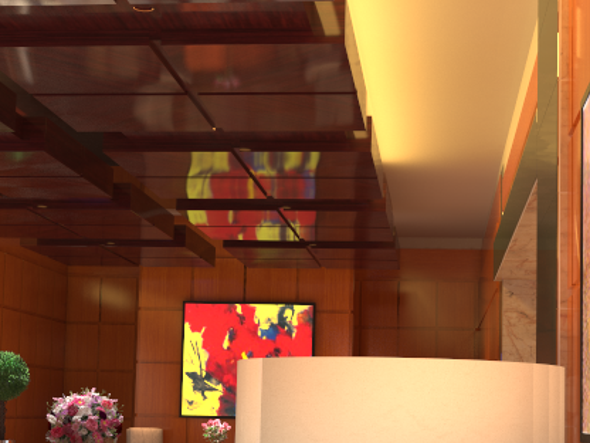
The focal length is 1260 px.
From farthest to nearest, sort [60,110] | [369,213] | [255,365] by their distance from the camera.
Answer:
[369,213], [60,110], [255,365]

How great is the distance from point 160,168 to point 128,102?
89.1 inches

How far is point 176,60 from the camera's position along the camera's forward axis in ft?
24.6

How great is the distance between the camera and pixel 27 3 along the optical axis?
652cm

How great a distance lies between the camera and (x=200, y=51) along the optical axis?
7.31 meters

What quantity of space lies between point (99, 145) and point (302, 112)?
5.91 meters

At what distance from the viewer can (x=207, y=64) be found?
757 cm

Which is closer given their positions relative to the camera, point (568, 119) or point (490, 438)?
point (490, 438)

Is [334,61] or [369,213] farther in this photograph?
[369,213]

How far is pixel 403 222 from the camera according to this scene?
19.2m

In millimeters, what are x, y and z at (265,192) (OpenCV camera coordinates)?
(-277, -274, 11994)

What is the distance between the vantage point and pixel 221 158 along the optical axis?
10.3 meters

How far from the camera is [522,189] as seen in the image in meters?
9.21

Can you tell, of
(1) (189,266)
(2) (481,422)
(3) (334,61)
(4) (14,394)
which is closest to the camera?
(2) (481,422)

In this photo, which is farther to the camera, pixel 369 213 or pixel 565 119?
pixel 369 213

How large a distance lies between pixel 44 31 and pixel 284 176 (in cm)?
404

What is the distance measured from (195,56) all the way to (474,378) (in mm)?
6400

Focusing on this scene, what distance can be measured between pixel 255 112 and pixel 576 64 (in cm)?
302

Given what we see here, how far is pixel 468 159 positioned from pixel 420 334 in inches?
258

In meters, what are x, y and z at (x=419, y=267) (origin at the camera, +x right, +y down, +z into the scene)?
(2.05, 0.76, 20.74)

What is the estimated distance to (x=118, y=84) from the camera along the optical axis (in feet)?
26.5

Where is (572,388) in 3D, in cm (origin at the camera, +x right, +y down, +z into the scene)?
(135, 81, 611)

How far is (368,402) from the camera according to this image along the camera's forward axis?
3.70ft
